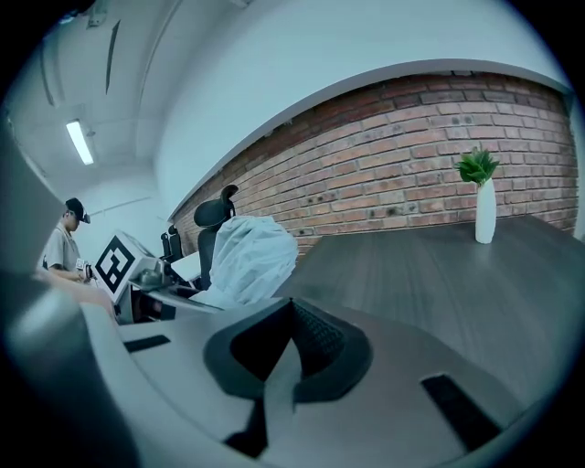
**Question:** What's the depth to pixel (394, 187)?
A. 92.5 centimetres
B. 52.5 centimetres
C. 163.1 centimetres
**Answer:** B

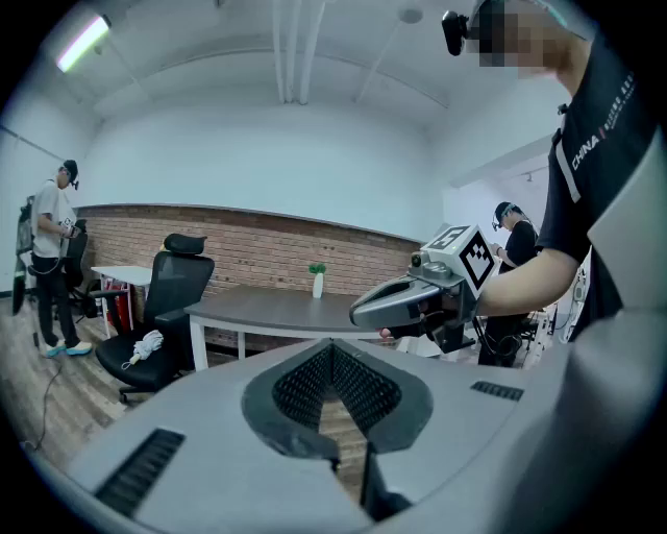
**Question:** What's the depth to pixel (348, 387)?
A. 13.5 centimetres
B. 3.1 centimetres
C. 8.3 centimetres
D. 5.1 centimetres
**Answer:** C

